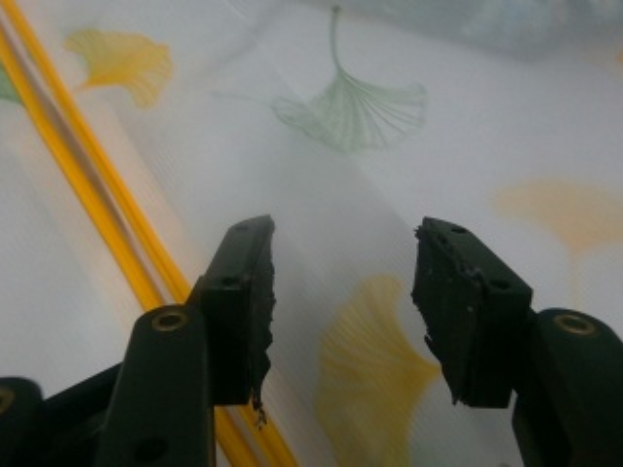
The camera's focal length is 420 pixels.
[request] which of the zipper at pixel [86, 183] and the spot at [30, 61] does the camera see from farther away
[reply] the spot at [30, 61]
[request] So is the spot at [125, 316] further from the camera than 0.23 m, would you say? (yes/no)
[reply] no
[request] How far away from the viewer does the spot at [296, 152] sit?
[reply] approx. 0.152 m
